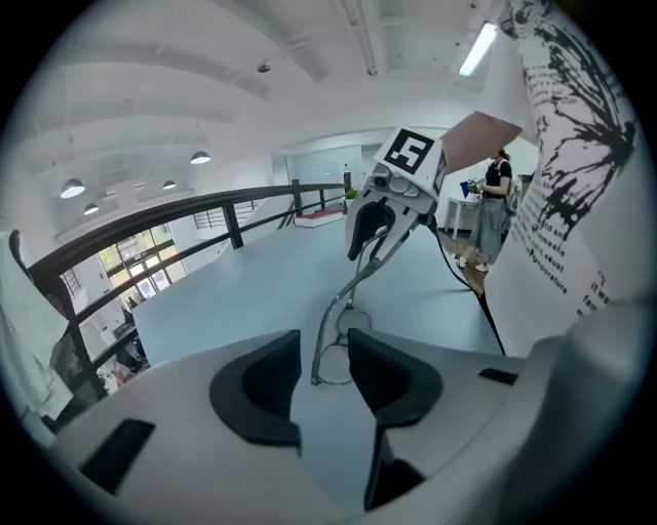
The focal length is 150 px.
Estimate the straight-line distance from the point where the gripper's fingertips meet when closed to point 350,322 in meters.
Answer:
0.136

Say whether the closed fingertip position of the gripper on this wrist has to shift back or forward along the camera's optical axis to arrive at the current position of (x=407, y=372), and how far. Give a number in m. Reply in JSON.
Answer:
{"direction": "back", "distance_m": 0.059}

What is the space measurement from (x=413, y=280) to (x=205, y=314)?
454mm

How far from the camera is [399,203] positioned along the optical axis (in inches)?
7.66

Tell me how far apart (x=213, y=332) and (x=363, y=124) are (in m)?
4.021

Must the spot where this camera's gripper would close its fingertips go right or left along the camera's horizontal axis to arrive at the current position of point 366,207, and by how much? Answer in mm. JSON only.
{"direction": "right", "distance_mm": 54}

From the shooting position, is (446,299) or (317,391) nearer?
(317,391)

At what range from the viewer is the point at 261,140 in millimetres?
3395

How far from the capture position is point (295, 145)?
3.355m

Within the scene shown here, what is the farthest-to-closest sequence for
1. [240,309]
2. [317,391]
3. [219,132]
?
[219,132], [240,309], [317,391]

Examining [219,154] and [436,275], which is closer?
[436,275]

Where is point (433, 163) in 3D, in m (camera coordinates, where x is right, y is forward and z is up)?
(0.124, 0.142, 0.110)

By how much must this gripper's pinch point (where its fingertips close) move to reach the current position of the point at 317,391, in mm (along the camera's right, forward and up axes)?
(-18, 31, -96)

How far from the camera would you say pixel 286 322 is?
245mm

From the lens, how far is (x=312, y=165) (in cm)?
484.5

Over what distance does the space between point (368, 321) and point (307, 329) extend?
96 millimetres

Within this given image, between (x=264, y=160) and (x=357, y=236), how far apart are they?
4.768m

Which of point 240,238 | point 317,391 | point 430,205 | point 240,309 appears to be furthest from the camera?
point 240,238

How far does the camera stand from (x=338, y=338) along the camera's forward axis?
20.7 centimetres

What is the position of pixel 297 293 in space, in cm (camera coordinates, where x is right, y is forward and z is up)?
(-6.2, 31.8, -7.7)

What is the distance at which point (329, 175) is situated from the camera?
15.971 feet

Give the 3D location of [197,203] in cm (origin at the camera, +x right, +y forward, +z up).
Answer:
(-60.6, 58.1, 25.5)

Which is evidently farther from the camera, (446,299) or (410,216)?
(446,299)

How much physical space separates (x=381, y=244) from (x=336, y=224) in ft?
2.312

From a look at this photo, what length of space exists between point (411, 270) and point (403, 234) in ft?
0.674

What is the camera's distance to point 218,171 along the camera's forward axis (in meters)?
4.085

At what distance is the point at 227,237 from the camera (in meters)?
0.796
